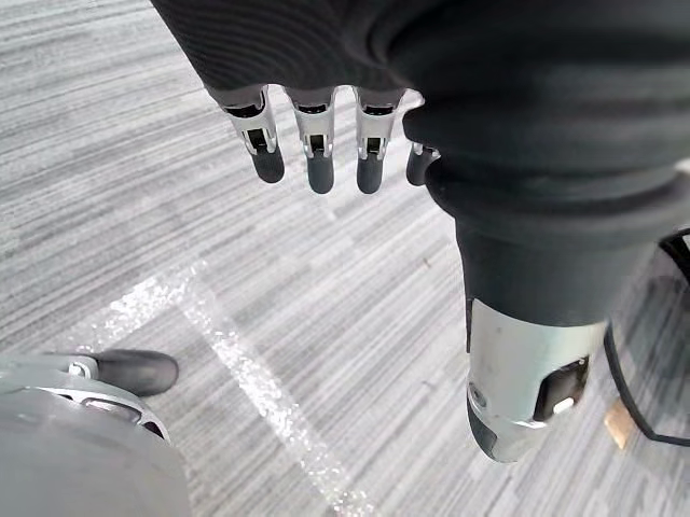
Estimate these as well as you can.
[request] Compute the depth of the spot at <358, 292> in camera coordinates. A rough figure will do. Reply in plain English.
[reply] About 66 centimetres.
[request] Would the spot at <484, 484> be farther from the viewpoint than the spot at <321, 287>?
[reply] Yes.
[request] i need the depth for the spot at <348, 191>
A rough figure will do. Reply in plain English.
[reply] The depth is 69 centimetres.
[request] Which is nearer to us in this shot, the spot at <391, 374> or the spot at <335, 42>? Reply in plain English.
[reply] I'd say the spot at <335, 42>.
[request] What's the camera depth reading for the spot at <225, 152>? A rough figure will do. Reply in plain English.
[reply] 59 centimetres.
